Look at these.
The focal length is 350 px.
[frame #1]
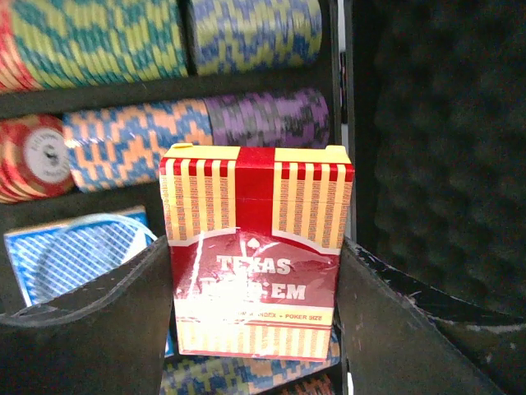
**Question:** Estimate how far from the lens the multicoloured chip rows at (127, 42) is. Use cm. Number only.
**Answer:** 15.6

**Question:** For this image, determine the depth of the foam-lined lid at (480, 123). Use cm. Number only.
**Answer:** 17.5

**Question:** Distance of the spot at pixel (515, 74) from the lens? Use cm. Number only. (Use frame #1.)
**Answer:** 15.8

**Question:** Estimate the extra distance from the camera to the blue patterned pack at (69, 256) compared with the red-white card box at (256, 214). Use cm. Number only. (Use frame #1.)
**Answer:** 5.0

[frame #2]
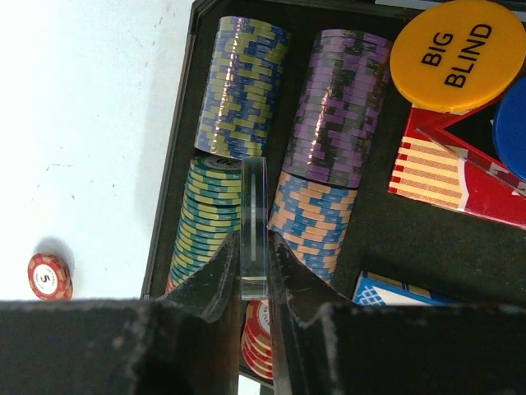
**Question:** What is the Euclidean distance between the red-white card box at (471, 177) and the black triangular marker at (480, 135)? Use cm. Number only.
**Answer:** 1.8

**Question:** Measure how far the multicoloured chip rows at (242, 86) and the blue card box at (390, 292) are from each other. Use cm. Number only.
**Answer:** 12.0

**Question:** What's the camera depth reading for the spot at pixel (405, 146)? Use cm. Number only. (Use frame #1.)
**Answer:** 21.1

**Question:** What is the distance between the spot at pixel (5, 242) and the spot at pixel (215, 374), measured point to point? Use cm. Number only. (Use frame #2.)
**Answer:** 35.1

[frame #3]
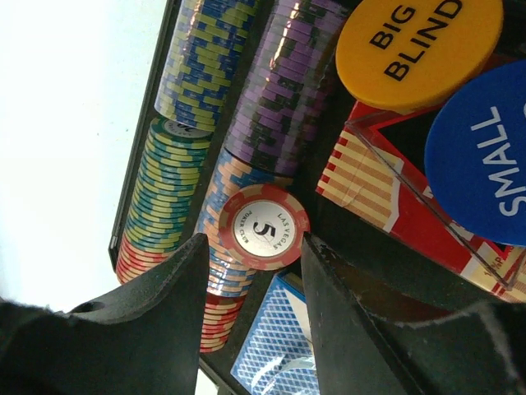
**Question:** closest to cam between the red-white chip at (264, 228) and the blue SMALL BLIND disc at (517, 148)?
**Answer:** blue SMALL BLIND disc

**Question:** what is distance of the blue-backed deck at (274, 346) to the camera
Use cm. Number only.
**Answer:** 16.0

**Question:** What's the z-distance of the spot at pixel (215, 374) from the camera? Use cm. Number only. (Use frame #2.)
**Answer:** 6.1

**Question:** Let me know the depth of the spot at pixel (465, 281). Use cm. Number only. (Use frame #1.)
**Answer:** 20.3

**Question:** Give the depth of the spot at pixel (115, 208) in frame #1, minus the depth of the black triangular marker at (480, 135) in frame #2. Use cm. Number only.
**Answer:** 3.8

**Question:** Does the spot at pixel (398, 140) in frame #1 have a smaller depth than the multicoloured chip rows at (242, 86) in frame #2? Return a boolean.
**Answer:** False

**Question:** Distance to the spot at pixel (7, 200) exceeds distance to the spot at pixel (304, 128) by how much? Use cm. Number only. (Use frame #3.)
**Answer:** 30.6

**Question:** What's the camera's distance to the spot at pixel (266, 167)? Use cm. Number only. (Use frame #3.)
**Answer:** 14.6

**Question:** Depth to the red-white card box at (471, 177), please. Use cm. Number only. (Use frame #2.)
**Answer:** 15.1

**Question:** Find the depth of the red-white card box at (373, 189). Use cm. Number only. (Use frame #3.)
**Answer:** 12.8

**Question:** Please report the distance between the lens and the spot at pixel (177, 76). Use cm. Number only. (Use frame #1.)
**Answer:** 17.8

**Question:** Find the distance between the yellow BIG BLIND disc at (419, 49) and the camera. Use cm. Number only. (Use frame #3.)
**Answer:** 10.7

